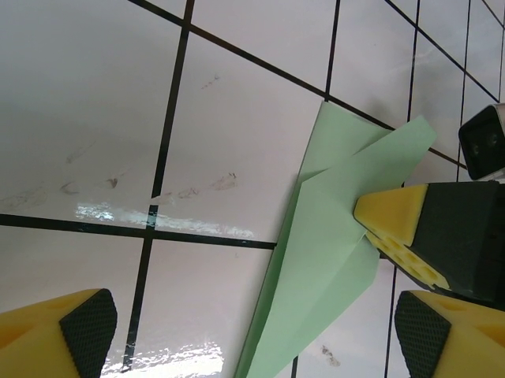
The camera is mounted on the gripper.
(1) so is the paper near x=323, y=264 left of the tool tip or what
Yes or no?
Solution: no
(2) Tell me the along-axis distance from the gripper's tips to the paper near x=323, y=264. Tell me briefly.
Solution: Looking down the gripper's axis, the fingertips are behind the paper near x=323, y=264 by 9.0 centimetres.
